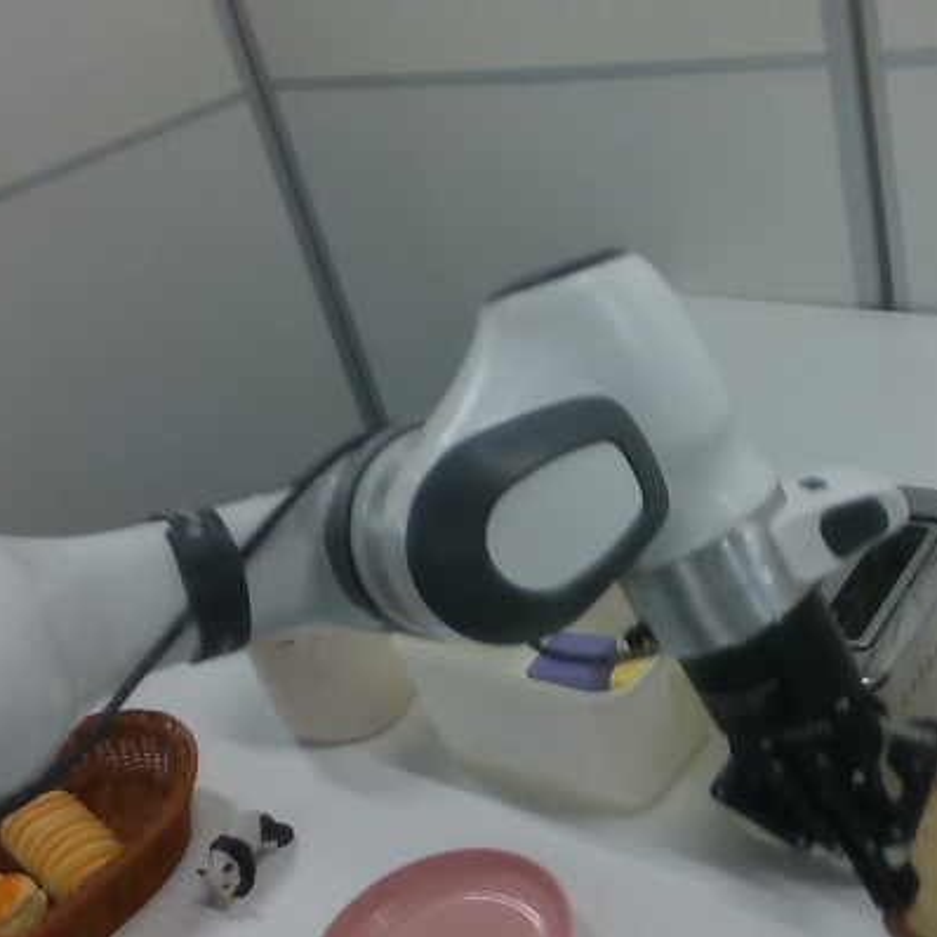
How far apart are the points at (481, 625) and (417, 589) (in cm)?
2.8
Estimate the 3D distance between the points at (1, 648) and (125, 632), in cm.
11.3
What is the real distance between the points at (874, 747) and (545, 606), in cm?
19.2
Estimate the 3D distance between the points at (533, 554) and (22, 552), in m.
0.187
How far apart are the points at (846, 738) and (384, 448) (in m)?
0.249
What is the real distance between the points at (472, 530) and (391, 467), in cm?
6.1
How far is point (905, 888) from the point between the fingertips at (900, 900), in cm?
1.8
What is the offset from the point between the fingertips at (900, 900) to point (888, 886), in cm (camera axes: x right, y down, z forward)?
-0.9, -1.1, -1.7
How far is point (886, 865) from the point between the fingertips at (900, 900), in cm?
3.1
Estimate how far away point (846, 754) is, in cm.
66.9
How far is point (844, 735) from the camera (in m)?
0.664
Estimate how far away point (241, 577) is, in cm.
62.0
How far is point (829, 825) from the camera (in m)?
0.693
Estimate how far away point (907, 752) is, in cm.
66.1
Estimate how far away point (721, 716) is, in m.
0.659
